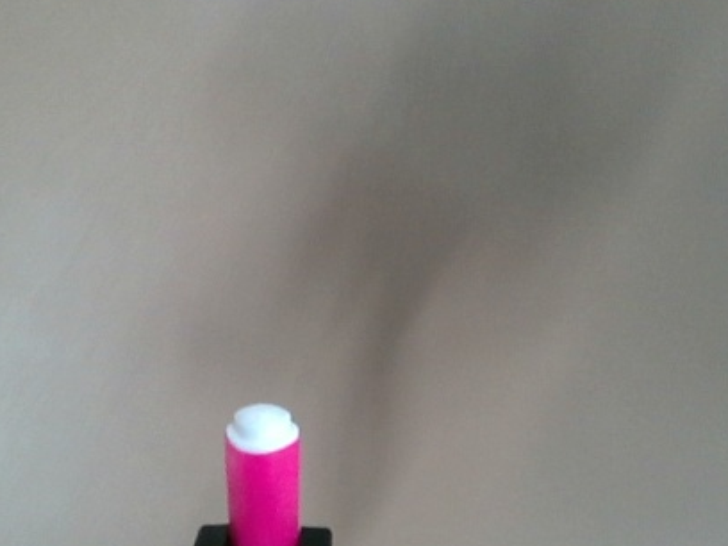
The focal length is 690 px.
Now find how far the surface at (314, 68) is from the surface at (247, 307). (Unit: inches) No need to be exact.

4 inches or so.

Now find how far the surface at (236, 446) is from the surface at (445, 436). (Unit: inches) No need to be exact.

7 inches or so.

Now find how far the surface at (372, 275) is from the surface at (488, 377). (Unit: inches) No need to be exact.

3 inches or so.

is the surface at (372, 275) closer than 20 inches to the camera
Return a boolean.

true

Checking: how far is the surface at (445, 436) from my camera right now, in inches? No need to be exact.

The depth is 12 inches.

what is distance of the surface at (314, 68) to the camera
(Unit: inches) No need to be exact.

That's 10 inches.

